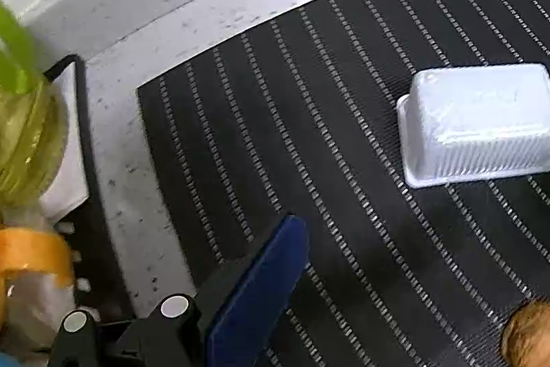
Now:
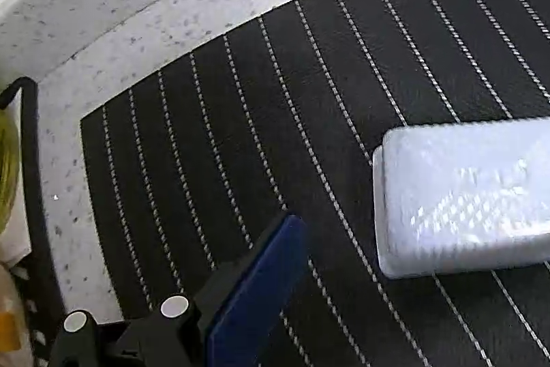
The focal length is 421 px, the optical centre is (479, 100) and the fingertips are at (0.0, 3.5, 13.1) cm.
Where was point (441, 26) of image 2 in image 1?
[442, 14]
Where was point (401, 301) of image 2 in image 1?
[424, 205]
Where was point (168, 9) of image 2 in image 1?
[218, 0]
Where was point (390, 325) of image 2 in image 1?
[416, 225]
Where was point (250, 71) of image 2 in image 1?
[297, 47]
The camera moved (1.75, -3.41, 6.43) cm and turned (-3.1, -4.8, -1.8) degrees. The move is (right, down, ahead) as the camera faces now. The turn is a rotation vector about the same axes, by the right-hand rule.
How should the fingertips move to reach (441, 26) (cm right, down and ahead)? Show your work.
Match in image 1: (442, 14)
Lens distortion: small
Corrected for the turn = (442, 14) rotated by (3.1, 4.8, 1.8) degrees = (480, -10)
Parallax in x = 480 − 441 = 39 px
Pixels from centre = 480 − 479 = 1 px
Depth = (focal length × move right − pixels from centre × move ahead) / parallax = (421 × 1.75 − 1 × 6.43) / 39 = (736.75 − 6.43) / 39 = 730.32 / 39 = 18.7 cm
Right of the camera = (x − centre x) × depth / focal length = (441 − 479) × 18.7 / 421 = -1.7 cm
Down from the camera = (y − centre y) × depth / focal length = (26 − 100) × 18.7 / 421 = -3.3 cm
Offset = (right, down, depth) − fingertips = (-1.7, -3.3, 18.7) − (0.0, 3.5, 13.1) = (-1.7, -6.8, 5.6) cm
Between the fingers? no
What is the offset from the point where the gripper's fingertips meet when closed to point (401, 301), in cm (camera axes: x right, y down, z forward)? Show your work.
Match in image 1: (424, 205)
Lens distortion: too large to triangulate
Depth ≈ 14.2 cm
Right of the camera ≈ -2.9 cm
Down from the camera ≈ 7.4 cm
Offset = (right, down, depth) − fingertips = (-2.9, 7.4, 14.2) − (0.0, 3.5, 13.1) = (-2.9, 3.9, 1.1) cm
Between the fingers? no
